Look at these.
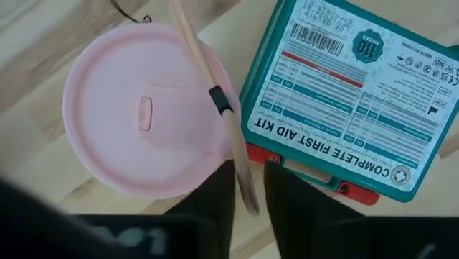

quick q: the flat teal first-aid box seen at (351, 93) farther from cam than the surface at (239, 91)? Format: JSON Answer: {"value": false}
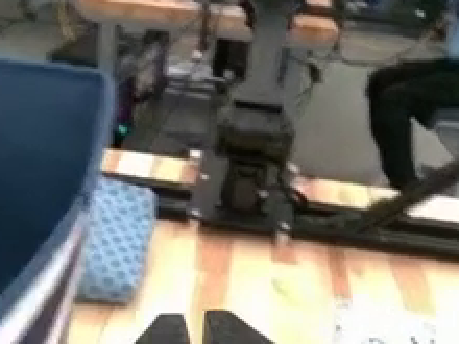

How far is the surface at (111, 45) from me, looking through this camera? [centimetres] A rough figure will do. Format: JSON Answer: {"value_cm": 234}
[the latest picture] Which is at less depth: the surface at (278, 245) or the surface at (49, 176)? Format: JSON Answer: {"value": "surface at (49, 176)"}
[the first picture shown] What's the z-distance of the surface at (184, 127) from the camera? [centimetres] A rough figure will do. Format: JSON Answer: {"value_cm": 12}
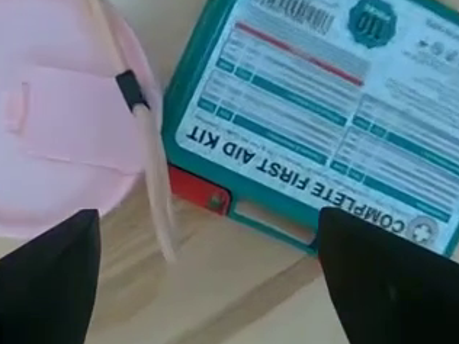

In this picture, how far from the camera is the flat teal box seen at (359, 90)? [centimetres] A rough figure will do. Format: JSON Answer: {"value_cm": 21}
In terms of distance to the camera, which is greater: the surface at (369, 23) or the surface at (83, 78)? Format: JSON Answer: {"value": "surface at (369, 23)"}
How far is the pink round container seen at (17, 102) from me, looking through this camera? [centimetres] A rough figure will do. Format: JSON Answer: {"value_cm": 15}
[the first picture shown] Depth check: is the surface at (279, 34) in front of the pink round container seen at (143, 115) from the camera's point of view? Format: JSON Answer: {"value": false}
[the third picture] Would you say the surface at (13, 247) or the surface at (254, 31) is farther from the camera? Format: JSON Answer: {"value": "surface at (13, 247)"}
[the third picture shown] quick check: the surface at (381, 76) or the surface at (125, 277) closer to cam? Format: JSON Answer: {"value": "surface at (381, 76)"}
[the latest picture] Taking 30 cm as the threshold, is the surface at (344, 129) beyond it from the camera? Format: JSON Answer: {"value": false}
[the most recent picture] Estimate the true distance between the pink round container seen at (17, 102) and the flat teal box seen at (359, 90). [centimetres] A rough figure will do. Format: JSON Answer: {"value_cm": 14}
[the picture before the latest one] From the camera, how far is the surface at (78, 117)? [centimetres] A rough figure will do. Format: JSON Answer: {"value_cm": 50}
